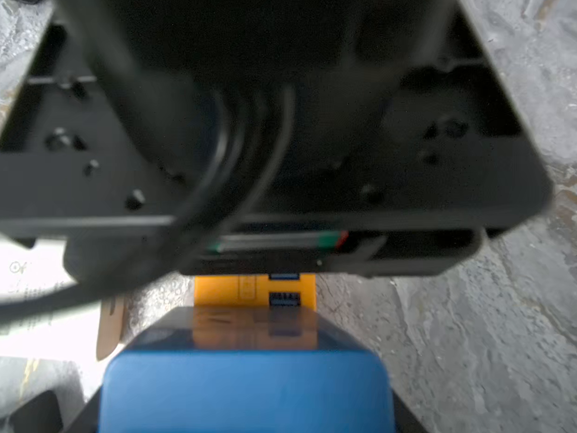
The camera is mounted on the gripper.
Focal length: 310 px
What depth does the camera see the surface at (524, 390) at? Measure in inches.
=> Close to 6.7in.
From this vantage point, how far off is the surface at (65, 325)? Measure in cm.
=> Estimated at 11.8cm.
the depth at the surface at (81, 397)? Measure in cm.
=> 13.8cm.
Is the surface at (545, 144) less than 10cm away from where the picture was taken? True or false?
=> False.
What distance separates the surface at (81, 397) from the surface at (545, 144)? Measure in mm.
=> They're about 264mm apart.
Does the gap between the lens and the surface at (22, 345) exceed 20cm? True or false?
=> False.
